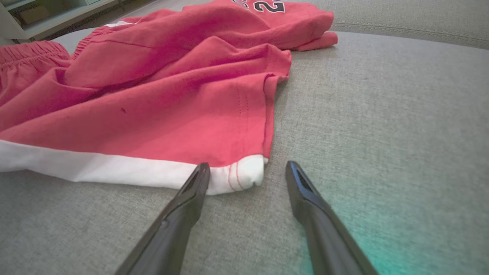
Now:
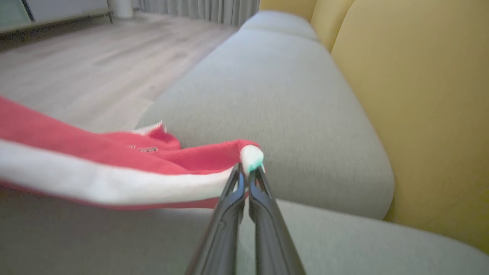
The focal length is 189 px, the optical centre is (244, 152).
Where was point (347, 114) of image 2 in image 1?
out of view
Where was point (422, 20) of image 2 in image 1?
out of view
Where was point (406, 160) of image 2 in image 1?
out of view
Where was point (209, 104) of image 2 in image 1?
out of view
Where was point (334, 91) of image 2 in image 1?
out of view
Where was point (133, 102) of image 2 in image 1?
hidden
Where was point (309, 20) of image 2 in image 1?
out of view
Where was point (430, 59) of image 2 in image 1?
out of view
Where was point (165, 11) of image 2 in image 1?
out of view
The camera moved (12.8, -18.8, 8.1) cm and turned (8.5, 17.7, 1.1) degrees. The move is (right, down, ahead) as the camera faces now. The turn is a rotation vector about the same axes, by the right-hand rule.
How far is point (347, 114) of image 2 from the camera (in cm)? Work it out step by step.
In image 1: out of view, so can't triangulate
Depth by eye ≈ 46.8 cm
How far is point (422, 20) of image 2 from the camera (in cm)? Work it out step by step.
In image 1: out of view, so can't triangulate
Depth by eye ≈ 42.6 cm
